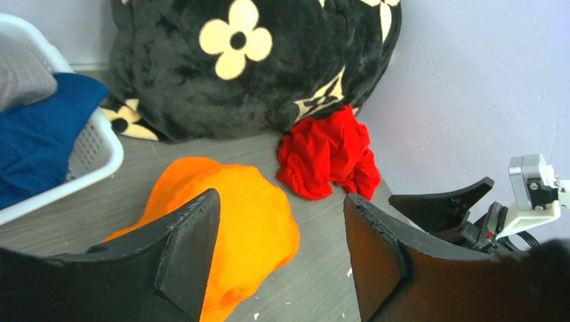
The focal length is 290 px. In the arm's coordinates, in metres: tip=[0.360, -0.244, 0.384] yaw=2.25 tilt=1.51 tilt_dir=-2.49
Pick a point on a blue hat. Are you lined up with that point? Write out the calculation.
Blue hat: pixel (42, 125)
Where the gripper would land if lowered vertically: (157, 306)
Error right in the picture ≈ -0.185 m
Error up in the picture ≈ 0.148 m
Picture right, in the arm's axes = (cos(yaw), sin(yaw)) = (cos(2.25), sin(2.25)) = (-0.628, 0.778)
Picture up, in the arm's axes = (-sin(yaw), cos(yaw)) = (-0.778, -0.628)
Move = error right * picture right + error up * picture up = -0.185 * (-0.628, 0.778) + 0.148 * (-0.778, -0.628) = (0.001, -0.237) m
Target = tip + move = (0.360, -0.244) + (0.001, -0.237) = (0.361, -0.481) m
Length of the move = sqrt(0.001^2 + (-0.237)^2) = 0.237 m
Lined up (within 0.02 m)? 0.237 >= 0.02, so no
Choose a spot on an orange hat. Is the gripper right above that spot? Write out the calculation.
Orange hat: pixel (258, 241)
Where the gripper would land if lowered vertically: (157, 306)
Error right in the picture ≈ 0.049 m
Error up in the picture ≈ 0.030 m
Picture right, in the arm's axes = (cos(yaw), sin(yaw)) = (cos(2.25), sin(2.25)) = (-0.628, 0.778)
Picture up, in the arm's axes = (-sin(yaw), cos(yaw)) = (-0.778, -0.628)
Move = error right * picture right + error up * picture up = 0.049 * (-0.628, 0.778) + 0.030 * (-0.778, -0.628) = (-0.054, 0.019) m
Target = tip + move = (0.360, -0.244) + (-0.054, 0.019) = (0.306, -0.225) m
Length of the move = sqrt((-0.054)^2 + 0.019^2) = 0.057 m
Lined up (within 0.02 m)? 0.057 >= 0.02, so no
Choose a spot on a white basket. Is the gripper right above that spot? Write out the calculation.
White basket: pixel (95, 159)
Where the gripper would land if lowered vertically: (157, 306)
Error right in the picture ≈ -0.135 m
Error up in the picture ≈ 0.161 m
Picture right, in the arm's axes = (cos(yaw), sin(yaw)) = (cos(2.25), sin(2.25)) = (-0.628, 0.778)
Picture up, in the arm's axes = (-sin(yaw), cos(yaw)) = (-0.778, -0.628)
Move = error right * picture right + error up * picture up = -0.135 * (-0.628, 0.778) + 0.161 * (-0.778, -0.628) = (-0.040, -0.206) m
Target = tip + move = (0.360, -0.244) + (-0.040, -0.206) = (0.320, -0.450) m
Length of the move = sqrt((-0.040)^2 + (-0.206)^2) = 0.210 m
Lined up (within 0.02 m)? 0.210 >= 0.02, so no
